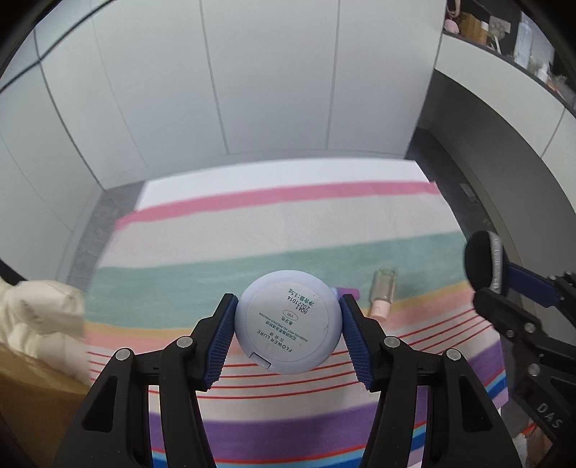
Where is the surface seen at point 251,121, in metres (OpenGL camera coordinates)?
(-0.154, 0.530, -0.846)

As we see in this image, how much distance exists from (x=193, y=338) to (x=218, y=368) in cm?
1.7

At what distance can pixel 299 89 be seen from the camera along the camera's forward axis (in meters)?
0.73

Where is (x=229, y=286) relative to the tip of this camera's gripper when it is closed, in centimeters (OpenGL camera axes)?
(-6.8, -1.6, -12.5)

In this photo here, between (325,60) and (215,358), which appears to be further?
(325,60)

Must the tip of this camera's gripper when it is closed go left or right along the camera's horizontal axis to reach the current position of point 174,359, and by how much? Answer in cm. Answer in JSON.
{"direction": "left", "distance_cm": 4.0}

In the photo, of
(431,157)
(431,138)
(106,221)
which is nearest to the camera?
(106,221)

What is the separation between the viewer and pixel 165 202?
1.083ft

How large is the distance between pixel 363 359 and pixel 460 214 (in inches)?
48.69

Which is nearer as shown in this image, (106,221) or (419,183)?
(419,183)

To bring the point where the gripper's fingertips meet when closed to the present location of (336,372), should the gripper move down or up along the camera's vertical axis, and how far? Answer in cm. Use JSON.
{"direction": "down", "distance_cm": 10.1}

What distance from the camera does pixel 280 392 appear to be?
7.58 inches

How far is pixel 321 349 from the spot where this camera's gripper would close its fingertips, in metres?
0.04

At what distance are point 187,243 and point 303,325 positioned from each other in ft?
0.78

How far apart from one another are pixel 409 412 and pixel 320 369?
183 millimetres

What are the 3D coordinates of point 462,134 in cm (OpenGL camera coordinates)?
(120.9, 75.6, -102.3)

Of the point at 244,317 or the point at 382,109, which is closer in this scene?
the point at 244,317

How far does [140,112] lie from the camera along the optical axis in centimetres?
70.7

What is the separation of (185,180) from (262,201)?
0.519 ft

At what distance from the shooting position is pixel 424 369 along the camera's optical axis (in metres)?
0.06

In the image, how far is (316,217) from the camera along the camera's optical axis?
30.7 cm

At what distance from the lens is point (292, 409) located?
7.16 inches

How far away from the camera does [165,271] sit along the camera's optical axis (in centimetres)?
26.5

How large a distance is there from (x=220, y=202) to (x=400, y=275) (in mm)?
276

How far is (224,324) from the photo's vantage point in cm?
9.4

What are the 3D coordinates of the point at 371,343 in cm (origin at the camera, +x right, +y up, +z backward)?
(3.4, -4.0, -7.8)

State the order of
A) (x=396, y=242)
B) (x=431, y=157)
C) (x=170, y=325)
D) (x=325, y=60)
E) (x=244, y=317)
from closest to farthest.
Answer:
1. (x=244, y=317)
2. (x=170, y=325)
3. (x=396, y=242)
4. (x=325, y=60)
5. (x=431, y=157)
